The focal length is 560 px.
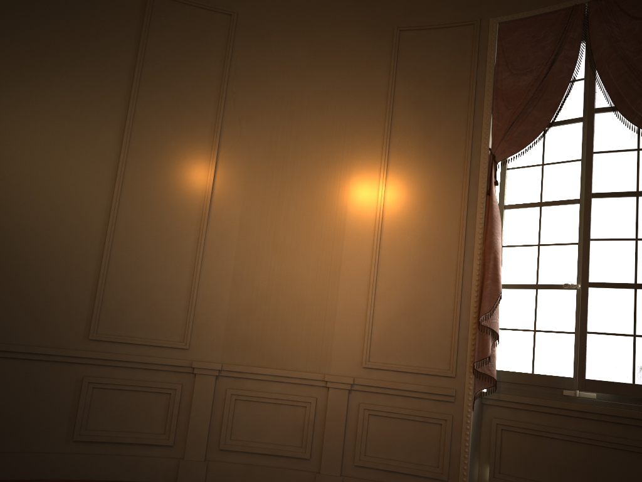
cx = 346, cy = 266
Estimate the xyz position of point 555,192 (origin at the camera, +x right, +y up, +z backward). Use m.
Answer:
(1.54, 0.55, -4.10)

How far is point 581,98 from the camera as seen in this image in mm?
4116

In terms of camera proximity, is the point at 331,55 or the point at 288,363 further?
the point at 331,55

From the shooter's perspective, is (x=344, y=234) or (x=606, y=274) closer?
(x=606, y=274)

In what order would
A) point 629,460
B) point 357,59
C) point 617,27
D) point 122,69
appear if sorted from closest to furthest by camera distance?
1. point 629,460
2. point 617,27
3. point 122,69
4. point 357,59

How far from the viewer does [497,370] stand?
409 centimetres

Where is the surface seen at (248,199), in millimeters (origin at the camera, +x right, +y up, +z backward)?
(-787, 540, -4458)

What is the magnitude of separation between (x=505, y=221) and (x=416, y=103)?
1.18 m

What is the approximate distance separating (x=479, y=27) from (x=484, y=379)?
8.95ft

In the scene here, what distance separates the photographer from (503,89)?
4.22m

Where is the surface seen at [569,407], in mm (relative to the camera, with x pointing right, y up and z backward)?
(1493, -943, -3724)

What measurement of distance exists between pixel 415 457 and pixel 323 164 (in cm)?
236

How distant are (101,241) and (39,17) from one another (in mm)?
1692

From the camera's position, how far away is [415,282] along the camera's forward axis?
4220 millimetres

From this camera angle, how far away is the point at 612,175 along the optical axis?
3796mm

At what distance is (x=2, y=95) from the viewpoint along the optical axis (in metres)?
3.89

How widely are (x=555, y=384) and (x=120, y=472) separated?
10.3ft

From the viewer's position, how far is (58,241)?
4.01 metres

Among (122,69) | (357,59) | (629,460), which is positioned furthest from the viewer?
(357,59)

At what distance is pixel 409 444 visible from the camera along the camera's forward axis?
402 cm

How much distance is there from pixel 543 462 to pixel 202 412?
8.06 feet

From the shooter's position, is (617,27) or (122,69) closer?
(617,27)

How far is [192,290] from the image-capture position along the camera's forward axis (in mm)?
4275
